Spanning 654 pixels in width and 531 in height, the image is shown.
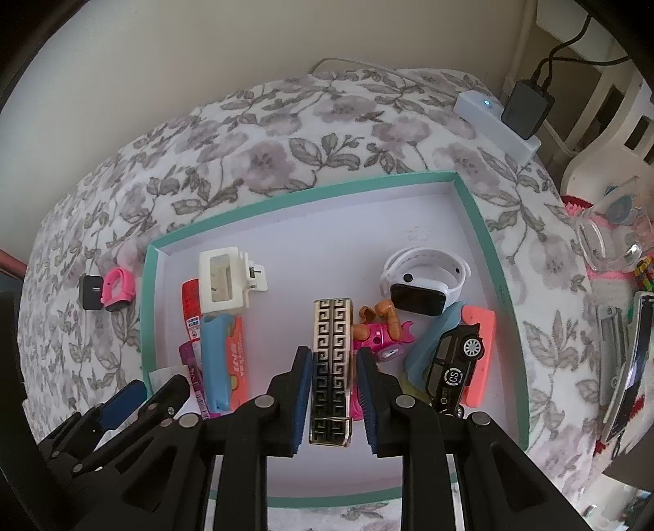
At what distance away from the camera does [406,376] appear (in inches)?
6.02

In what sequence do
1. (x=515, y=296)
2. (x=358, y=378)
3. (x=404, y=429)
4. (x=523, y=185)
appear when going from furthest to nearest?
(x=523, y=185)
(x=515, y=296)
(x=358, y=378)
(x=404, y=429)

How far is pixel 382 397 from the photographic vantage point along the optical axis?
8.0cm

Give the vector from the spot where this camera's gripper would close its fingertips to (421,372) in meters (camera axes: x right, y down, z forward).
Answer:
(0.056, 0.018, 0.019)

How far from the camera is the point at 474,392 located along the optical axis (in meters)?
0.137

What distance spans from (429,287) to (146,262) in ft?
0.778

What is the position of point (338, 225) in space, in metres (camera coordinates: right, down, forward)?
(0.005, -0.051, 0.202)

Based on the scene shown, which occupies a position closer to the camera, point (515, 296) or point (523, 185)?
point (515, 296)

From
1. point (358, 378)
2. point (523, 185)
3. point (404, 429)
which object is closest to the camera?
point (404, 429)

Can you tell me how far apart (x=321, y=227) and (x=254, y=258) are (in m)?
0.061

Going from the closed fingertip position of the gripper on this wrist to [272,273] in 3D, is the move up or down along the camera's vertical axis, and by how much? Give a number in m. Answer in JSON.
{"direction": "up", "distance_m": 0.048}

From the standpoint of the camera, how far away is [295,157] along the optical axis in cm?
23.2

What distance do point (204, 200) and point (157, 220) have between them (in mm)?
71

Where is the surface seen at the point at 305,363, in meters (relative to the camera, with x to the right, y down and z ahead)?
(-0.011, 0.032, 0.102)

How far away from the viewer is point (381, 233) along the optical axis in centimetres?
19.7

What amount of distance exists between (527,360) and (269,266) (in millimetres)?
232

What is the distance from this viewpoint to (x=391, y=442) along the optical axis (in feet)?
0.206

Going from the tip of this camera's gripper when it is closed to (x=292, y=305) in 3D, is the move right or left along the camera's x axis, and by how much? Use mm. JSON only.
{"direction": "left", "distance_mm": 30}

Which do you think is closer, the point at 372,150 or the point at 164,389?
the point at 164,389

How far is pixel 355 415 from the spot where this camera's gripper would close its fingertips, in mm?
40

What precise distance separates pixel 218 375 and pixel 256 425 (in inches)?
3.75

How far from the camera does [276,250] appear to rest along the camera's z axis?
0.203 m

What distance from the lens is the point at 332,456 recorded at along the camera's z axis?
15.5 centimetres

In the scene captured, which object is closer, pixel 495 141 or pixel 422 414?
pixel 422 414

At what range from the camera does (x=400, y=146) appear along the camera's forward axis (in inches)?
8.80

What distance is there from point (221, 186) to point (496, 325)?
0.290 metres

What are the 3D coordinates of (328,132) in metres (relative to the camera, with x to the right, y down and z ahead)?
(-0.004, -0.170, 0.238)
